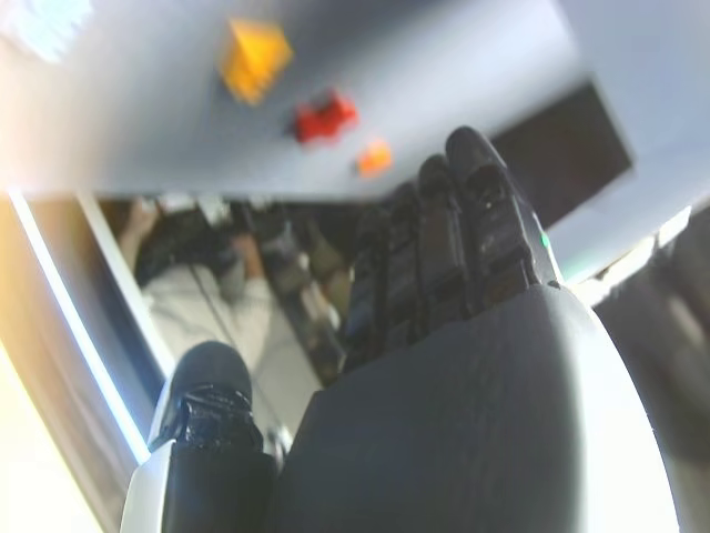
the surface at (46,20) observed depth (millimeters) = 133
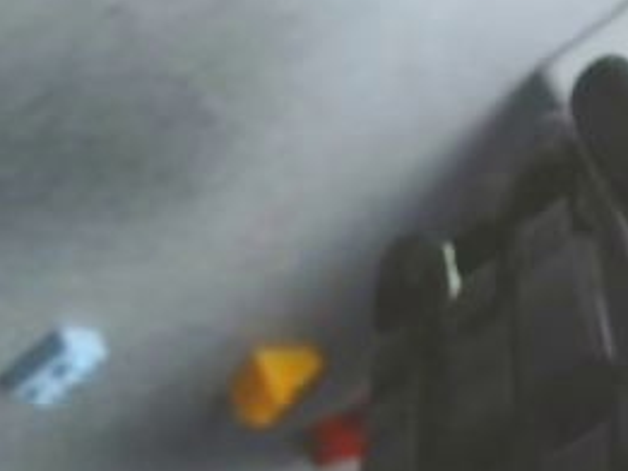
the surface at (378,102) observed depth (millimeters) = 245
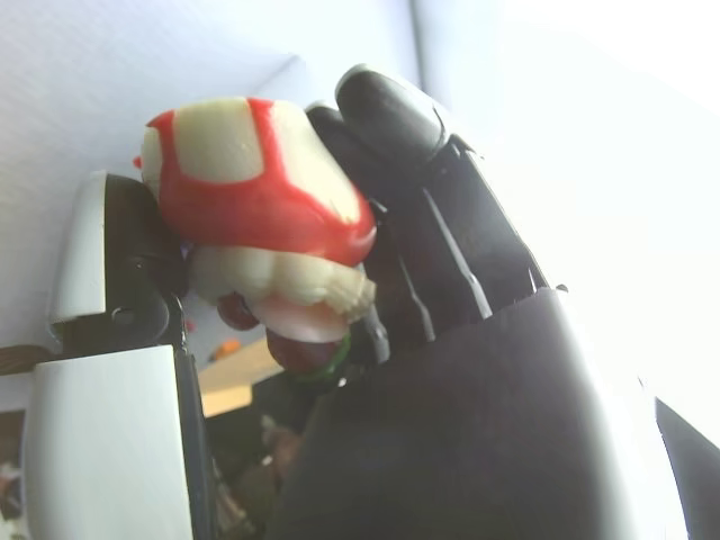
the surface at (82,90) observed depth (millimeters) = 217
